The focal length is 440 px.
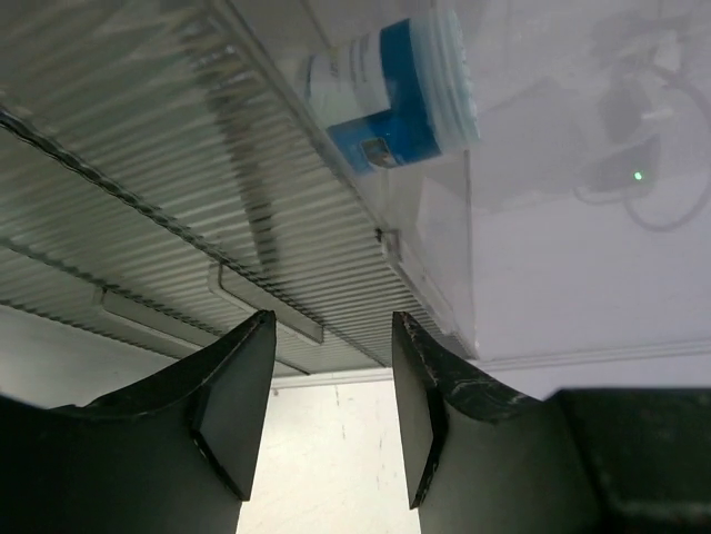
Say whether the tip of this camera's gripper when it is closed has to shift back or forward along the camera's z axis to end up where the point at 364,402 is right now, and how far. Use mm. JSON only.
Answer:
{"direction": "forward", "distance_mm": 349}

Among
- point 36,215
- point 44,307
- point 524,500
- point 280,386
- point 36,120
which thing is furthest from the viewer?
point 280,386

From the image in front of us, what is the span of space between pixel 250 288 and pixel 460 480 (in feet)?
0.356

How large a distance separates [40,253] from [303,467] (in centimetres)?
28.2

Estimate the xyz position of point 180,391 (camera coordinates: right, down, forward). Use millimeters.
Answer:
(-30, 22, 79)

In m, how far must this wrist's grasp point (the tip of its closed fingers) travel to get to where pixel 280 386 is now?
0.214

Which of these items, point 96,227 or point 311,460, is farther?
point 311,460

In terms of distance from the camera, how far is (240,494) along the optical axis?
10.6 centimetres

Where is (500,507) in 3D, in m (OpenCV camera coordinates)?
(0.018, 0.028, 0.052)

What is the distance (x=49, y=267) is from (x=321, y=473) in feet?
1.003

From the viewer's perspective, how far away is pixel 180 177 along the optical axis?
4.06 inches

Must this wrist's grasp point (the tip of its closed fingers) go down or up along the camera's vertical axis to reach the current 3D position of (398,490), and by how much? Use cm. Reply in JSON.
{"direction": "down", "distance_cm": 25.9}

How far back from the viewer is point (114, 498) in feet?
0.185

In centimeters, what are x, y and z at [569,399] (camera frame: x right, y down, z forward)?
(1.8, 1.0, 3.5)

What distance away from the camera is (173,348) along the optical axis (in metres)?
0.236

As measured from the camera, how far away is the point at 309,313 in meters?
0.182

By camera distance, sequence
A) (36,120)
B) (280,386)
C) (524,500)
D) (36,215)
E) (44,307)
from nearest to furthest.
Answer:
(524,500)
(36,120)
(36,215)
(44,307)
(280,386)

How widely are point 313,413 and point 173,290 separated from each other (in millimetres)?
258

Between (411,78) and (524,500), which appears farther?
(411,78)

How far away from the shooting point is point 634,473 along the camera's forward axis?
30mm

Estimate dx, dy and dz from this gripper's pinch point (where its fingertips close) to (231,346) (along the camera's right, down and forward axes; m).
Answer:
(-0.023, 0.002, -0.043)

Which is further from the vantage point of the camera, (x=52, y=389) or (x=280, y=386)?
(x=280, y=386)

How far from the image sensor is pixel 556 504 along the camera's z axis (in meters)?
0.038

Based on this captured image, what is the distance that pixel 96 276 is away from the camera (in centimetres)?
14.7

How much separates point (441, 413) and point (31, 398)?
0.180 m

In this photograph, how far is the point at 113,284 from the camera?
0.498 feet

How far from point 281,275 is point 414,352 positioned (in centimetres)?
6.4
